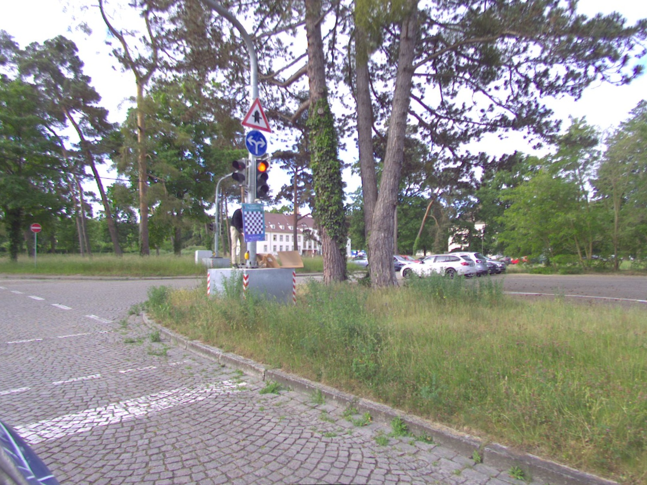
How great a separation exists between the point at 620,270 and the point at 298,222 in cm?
2817

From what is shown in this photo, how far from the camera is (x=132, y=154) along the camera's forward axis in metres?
28.1

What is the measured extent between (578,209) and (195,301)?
28.3 m

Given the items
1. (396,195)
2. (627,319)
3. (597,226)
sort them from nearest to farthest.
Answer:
(627,319) < (396,195) < (597,226)

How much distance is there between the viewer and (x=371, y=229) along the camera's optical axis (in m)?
11.7

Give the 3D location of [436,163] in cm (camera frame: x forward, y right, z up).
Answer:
(1474, 418, 282)

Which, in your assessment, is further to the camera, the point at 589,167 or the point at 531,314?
the point at 589,167

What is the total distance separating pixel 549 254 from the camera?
29.2 metres

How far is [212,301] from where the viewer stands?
27.9 ft

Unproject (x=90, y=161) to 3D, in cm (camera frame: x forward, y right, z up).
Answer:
(3291, -1868, 631)

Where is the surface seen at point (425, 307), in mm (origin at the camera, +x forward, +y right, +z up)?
(7900, 2012, -1248)

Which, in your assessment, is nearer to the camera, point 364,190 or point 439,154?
point 364,190

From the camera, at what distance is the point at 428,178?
612 inches

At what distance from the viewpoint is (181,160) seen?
39.5m

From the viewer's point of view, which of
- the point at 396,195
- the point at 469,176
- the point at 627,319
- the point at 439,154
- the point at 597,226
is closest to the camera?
the point at 627,319

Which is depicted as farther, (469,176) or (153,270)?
(153,270)

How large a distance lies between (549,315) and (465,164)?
9577mm

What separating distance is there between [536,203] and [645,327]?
25614 millimetres

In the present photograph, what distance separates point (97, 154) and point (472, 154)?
2952 centimetres

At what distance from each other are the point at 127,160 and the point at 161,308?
22.6 meters

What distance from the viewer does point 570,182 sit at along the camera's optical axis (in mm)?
25811

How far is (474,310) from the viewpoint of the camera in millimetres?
7507

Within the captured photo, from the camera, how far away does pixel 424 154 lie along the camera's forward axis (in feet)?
55.6
